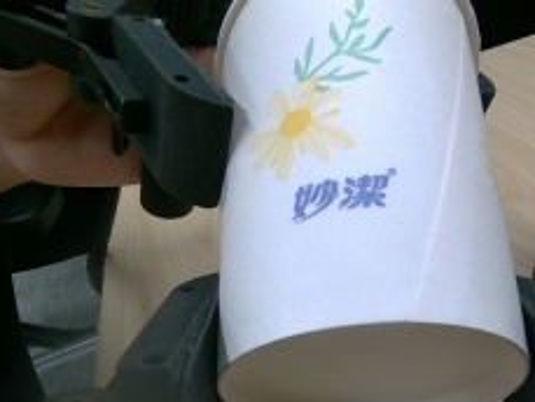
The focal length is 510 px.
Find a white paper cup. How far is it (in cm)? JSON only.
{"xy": [372, 316], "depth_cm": 6.1}
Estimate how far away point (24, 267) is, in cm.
131.5
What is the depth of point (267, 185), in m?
0.07
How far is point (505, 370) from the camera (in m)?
0.08
